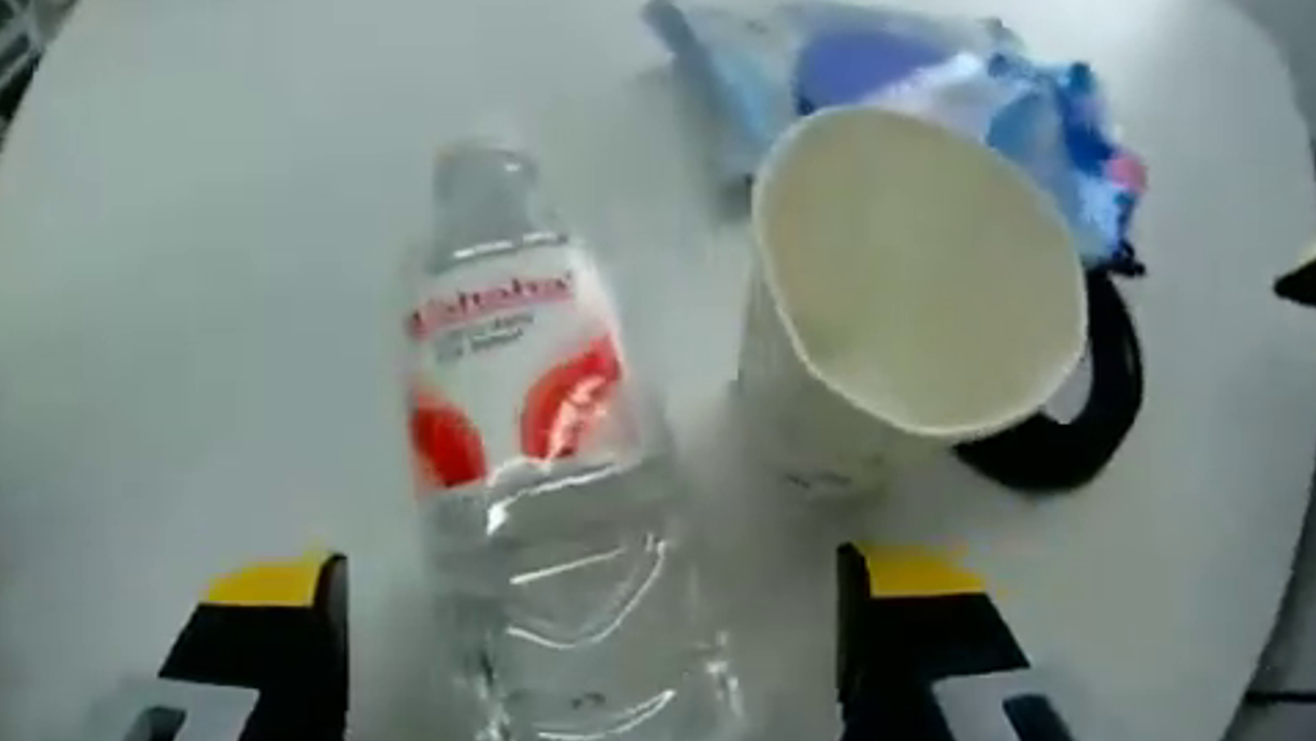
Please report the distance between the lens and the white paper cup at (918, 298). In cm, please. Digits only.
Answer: 12.7
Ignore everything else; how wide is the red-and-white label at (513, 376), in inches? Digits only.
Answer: 1.6
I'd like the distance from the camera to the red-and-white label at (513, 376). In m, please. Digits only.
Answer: 0.106
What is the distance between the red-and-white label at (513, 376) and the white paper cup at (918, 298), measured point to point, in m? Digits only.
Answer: 0.099
